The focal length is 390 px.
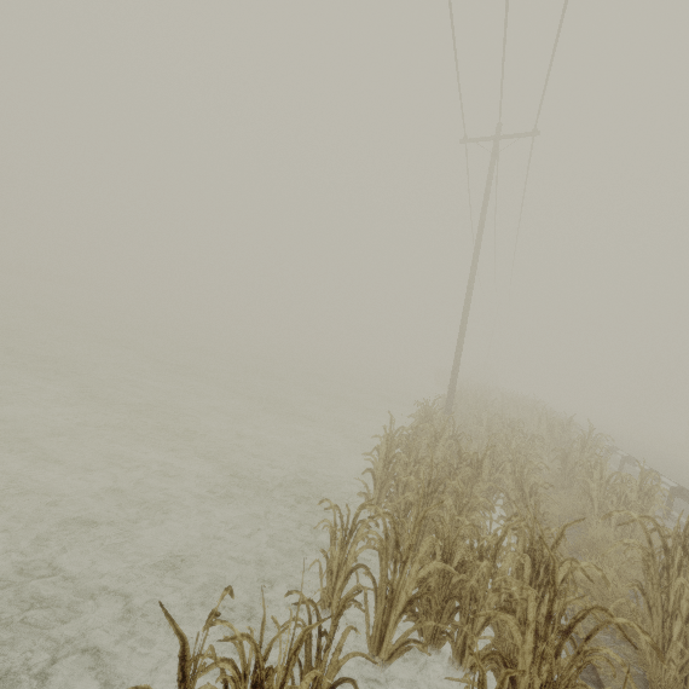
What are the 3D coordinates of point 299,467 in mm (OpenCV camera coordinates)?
(-1069, 2885, 9002)

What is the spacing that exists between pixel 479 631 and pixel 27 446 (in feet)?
25.5

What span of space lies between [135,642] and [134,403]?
8423 millimetres

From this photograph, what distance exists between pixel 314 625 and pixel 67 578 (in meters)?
3.68

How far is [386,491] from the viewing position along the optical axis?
22.4ft

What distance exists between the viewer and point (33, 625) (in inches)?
138

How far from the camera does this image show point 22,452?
6621 mm

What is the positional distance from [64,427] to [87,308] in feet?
112

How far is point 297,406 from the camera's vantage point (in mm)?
15487

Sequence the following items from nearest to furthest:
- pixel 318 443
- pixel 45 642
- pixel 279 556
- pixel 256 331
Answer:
pixel 45 642
pixel 279 556
pixel 318 443
pixel 256 331

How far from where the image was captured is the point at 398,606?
11.5 feet

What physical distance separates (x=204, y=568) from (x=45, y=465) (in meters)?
3.69

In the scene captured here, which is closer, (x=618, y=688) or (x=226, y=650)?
(x=226, y=650)

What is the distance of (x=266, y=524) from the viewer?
6204mm

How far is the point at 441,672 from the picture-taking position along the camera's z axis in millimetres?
4128

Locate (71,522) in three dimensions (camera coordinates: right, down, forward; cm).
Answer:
(-365, 240, 509)

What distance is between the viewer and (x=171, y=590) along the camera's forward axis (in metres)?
4.33

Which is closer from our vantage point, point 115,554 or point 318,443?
point 115,554

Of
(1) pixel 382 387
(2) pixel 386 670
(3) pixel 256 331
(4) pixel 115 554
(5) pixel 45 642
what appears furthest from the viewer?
(3) pixel 256 331

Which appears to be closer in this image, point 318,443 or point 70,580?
point 70,580

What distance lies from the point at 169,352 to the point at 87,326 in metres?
6.72

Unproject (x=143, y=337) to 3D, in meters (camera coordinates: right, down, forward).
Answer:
(-13.40, -0.39, 25.40)
